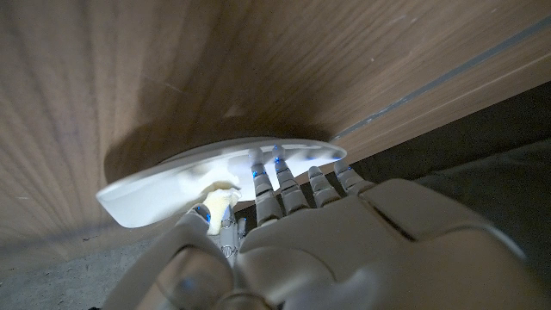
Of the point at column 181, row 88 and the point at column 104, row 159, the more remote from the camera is the point at column 104, row 159.
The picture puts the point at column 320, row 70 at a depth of 4 inches.
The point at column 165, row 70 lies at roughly 3 inches from the camera.
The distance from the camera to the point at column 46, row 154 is 4 inches.
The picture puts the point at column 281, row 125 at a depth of 6 inches.
